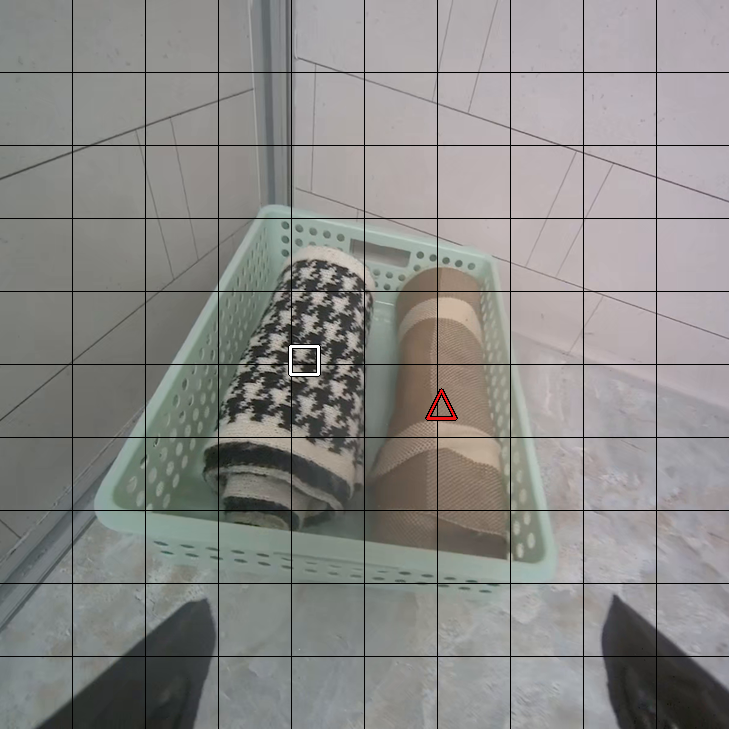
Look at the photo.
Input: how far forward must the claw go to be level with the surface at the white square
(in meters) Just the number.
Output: 0.224
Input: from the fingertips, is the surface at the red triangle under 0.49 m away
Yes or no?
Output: Yes.
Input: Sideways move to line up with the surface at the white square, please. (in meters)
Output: 0.082 to the left
